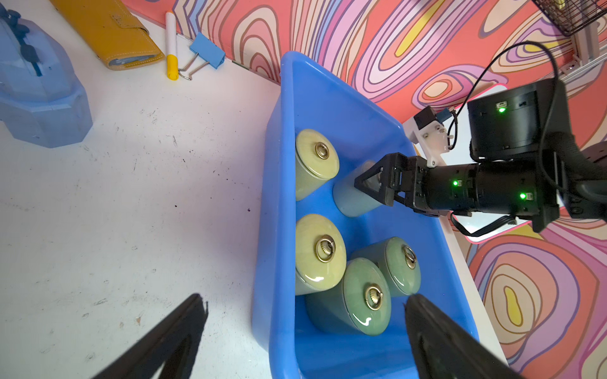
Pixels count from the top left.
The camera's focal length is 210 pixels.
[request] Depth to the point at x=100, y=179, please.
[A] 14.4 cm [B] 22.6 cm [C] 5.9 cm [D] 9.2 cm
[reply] B
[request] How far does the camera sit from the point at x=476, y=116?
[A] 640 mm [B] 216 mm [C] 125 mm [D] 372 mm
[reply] B
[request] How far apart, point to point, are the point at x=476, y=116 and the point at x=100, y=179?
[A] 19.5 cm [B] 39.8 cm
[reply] B
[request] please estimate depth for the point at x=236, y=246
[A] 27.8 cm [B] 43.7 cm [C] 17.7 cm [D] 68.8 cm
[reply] A
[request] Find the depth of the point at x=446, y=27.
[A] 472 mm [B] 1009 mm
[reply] A
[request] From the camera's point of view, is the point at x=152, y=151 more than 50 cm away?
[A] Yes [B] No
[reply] B
